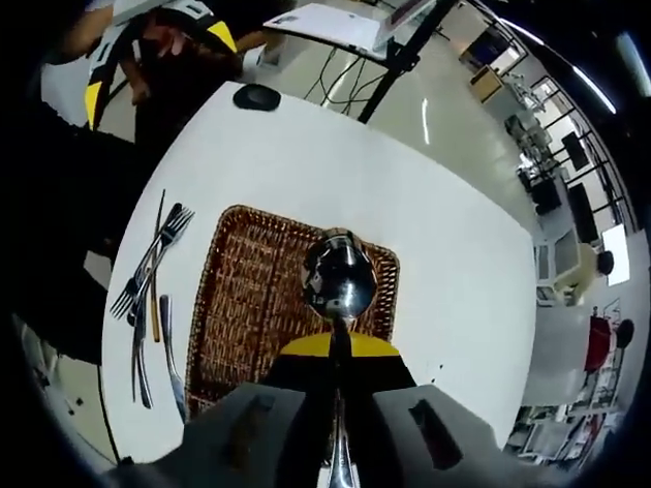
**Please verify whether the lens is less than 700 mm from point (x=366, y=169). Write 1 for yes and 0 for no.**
1

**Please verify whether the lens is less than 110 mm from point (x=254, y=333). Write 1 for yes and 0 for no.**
0

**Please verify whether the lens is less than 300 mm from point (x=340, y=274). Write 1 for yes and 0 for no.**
1

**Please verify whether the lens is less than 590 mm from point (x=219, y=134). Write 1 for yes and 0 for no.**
1

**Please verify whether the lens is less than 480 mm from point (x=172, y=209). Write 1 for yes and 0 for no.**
1

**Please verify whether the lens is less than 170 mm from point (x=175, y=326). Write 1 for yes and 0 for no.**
0

